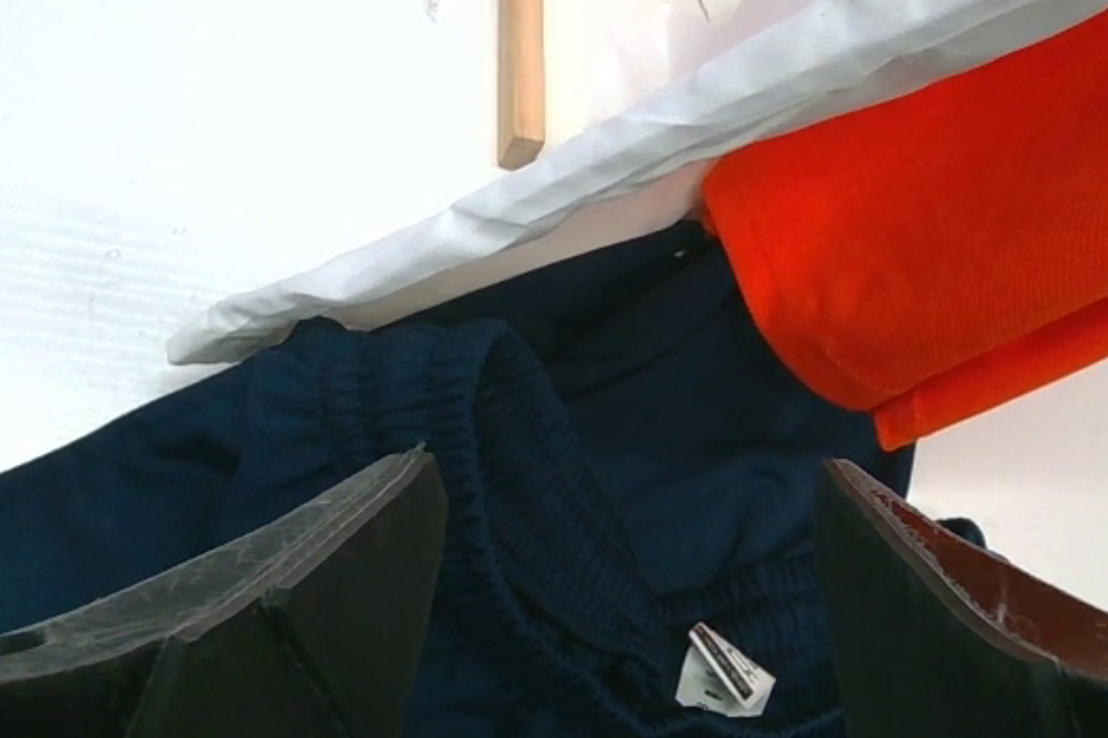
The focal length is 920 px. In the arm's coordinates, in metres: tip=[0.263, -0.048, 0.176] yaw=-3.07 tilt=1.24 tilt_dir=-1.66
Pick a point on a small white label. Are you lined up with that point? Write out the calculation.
Small white label: at (724, 684)
Going straight down, the gripper lands at: (487, 539)
Error right in the image: about 0.093 m
Error up in the image: about -0.036 m
Image right, in the arm's axes = (cos(yaw), sin(yaw)) = (cos(-3.07), sin(-3.07)) = (-0.997, -0.072)
Image up, in the arm's axes = (-sin(yaw), cos(yaw)) = (0.072, -0.997)
Move = error right * image right + error up * image up = 0.093 * (-0.997, -0.072) + (-0.036) * (0.072, -0.997) = (-0.095, 0.029) m
Target = tip + move = (0.263, -0.048) + (-0.095, 0.029) = (0.168, -0.019) m
Distance to move = sqrt((-0.095)^2 + 0.029^2) = 0.099 m
Lined up (within 0.02 m)? 0.099 >= 0.02, so no
